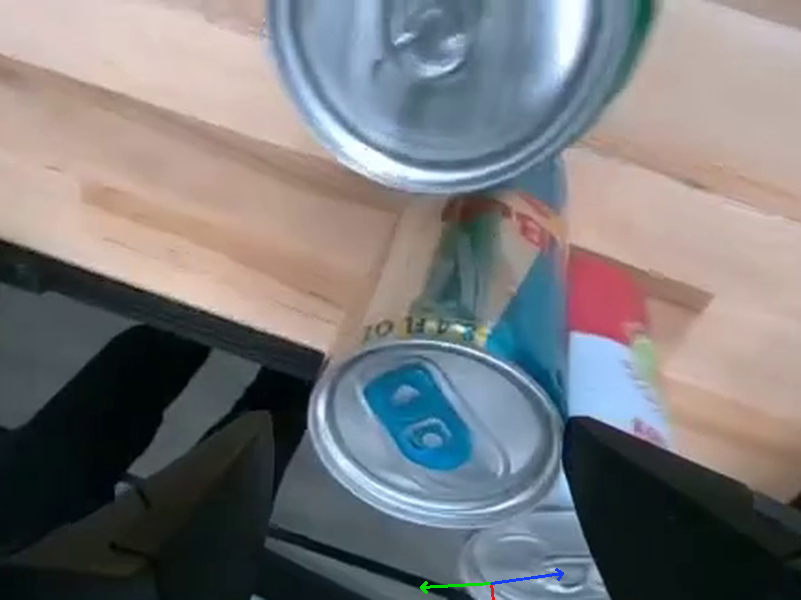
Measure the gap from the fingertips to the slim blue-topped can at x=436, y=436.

Around 0.4 inches, I'd say.

